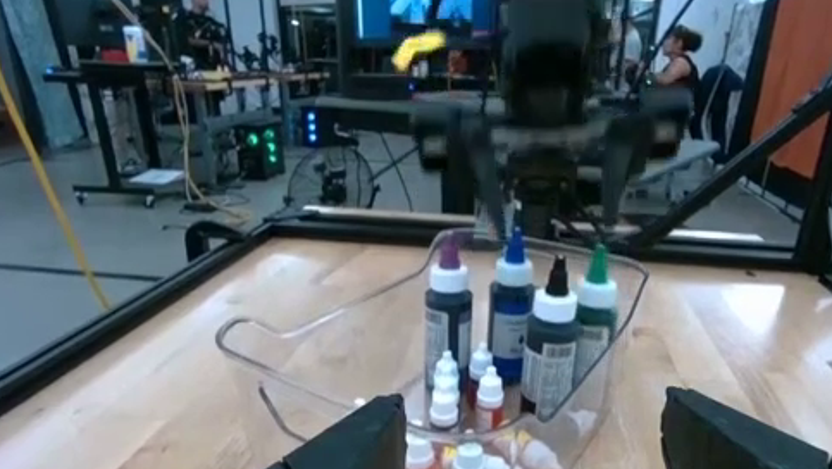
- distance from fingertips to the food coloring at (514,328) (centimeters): 26.3
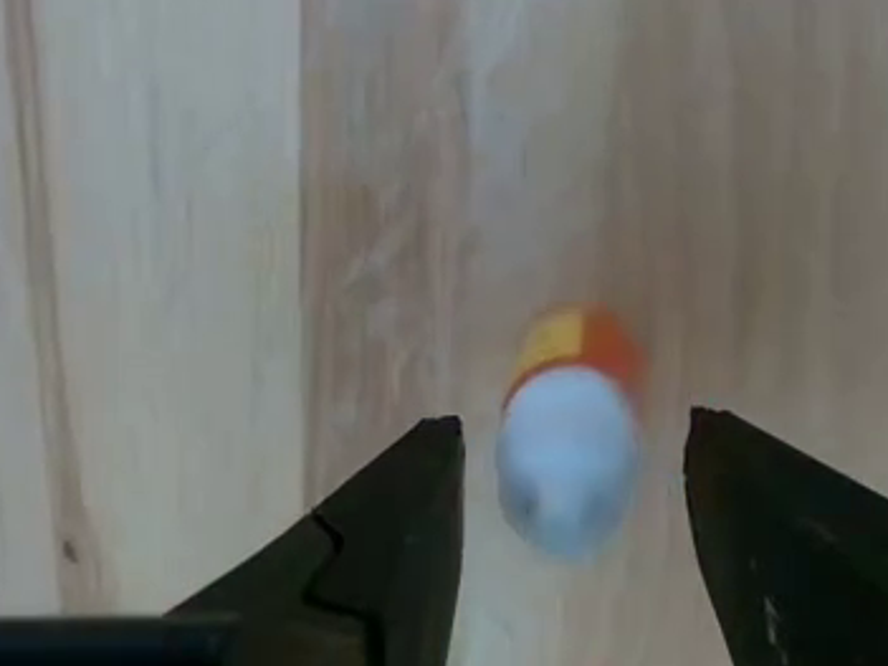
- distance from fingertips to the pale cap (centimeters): 1.5
